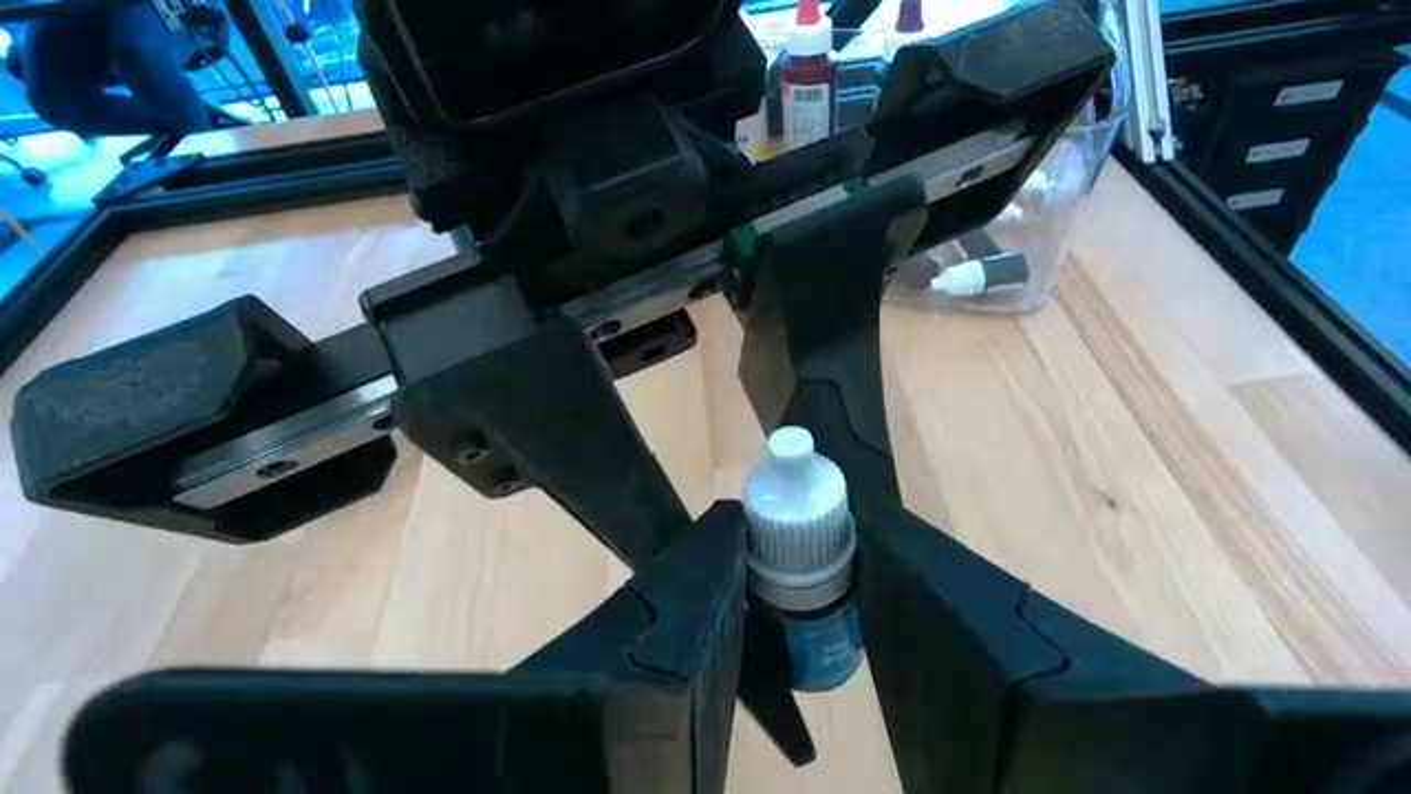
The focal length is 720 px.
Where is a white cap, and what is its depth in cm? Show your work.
Location: (796, 486)
Opposite edges: (792, 428), (806, 608)
Size in pixels = sqrt((806 - 792)^2 + (608 - 428)^2) = 181 px
Actual size: about 2.6 cm
Distance = focal length * actual size / size in pixels = 720 * 2.6 / 181 = 10.3 cm
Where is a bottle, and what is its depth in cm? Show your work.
Location: (805, 67)
Opposite edges: (781, 74), (836, 74)
Size in pixels = 836 - 781 = 55 px
Actual size: about 3.3 cm
Distance = focal length * actual size / size in pixels = 720 * 3.3 / 55 = 43.2 cm
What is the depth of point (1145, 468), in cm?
30.1
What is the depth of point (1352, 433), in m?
0.30
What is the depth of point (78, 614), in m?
0.30
